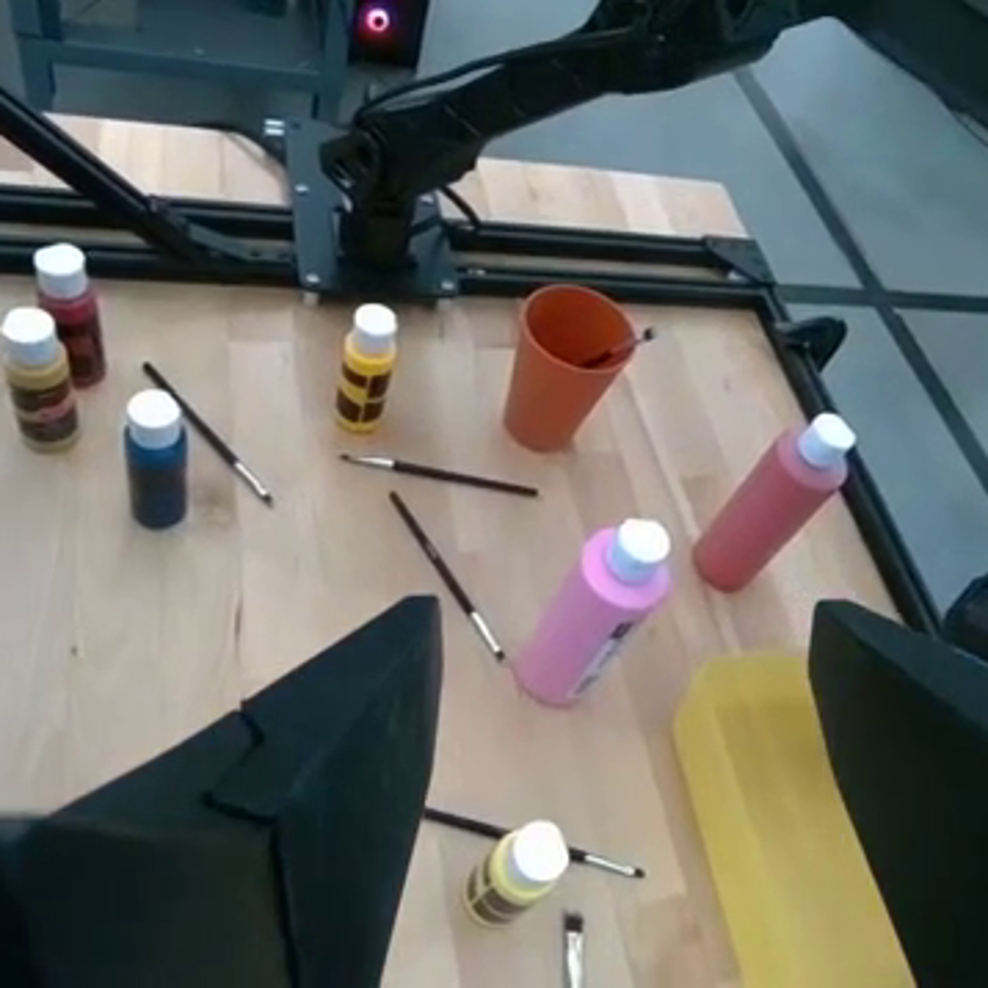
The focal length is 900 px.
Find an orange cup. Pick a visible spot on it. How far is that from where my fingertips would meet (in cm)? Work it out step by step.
Where the fingertips would meet: at (641, 637), depth ≈ 10.9 cm
Orange cup: at (572, 321), depth ≈ 64.7 cm
Ahead = object depth - fingertip depth = 64.7 - 10.9 = 53.8 cm
Right of the fingertips ≈ 0.3 cm
Down from the fingertips ≈ -13.6 cm
Distance = √(ahead² + right² + down²) = √(53.8² + 0.3² + (-13.6)²) = 55.5 cm
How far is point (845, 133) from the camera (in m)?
2.981
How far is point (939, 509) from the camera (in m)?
2.047
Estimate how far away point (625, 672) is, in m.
0.593
